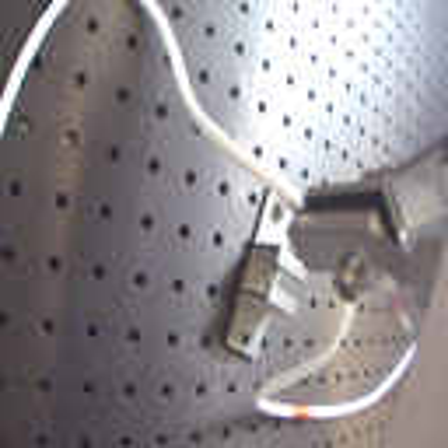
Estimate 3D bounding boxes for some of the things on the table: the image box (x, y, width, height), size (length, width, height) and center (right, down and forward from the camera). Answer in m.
gray metal bracket: [228, 192, 76, 165], [0.084, 0.030, 0.029], [0.031, 0.027, 0.242] m

